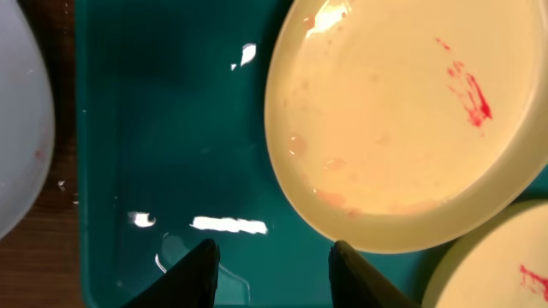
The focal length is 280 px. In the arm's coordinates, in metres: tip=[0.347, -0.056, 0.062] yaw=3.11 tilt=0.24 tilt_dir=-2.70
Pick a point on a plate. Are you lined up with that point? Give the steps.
Plate: pixel (27, 123)
Going straight down, the gripper lands at: (246, 170)
Offset right in the image: about -0.103 m
Offset up in the image: about 0.032 m
Image right, in the arm's axes = (cos(yaw), sin(yaw)) = (cos(3.11), sin(3.11)) = (-1.000, 0.032)
Image up, in the arm's axes = (-sin(yaw), cos(yaw)) = (-0.032, -1.000)
Move = offset right * image right + offset up * image up = -0.103 * (-1.000, 0.032) + 0.032 * (-0.032, -1.000) = (0.102, -0.035) m
Goal = tip + move = (0.347, -0.056) + (0.102, -0.035) = (0.449, -0.091) m
Length of the move = sqrt(0.102^2 + (-0.035)^2) = 0.108 m
Lined up (within 0.02 m)? 0.108 >= 0.02, so no
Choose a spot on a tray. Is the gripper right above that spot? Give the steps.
Tray: pixel (174, 55)
Going straight down, the gripper lands at: (246, 170)
Offset right in the image: about -0.033 m
Offset up in the image: about 0.063 m
Image right, in the arm's axes = (cos(yaw), sin(yaw)) = (cos(3.11), sin(3.11)) = (-1.000, 0.032)
Image up, in the arm's axes = (-sin(yaw), cos(yaw)) = (-0.032, -1.000)
Move = offset right * image right + offset up * image up = -0.033 * (-1.000, 0.032) + 0.063 * (-0.032, -1.000) = (0.031, -0.064) m
Goal = tip + move = (0.347, -0.056) + (0.031, -0.064) = (0.378, -0.120) m
Length of the move = sqrt(0.031^2 + (-0.064)^2) = 0.071 m
Lined up (within 0.02 m)? 0.071 >= 0.02, so no
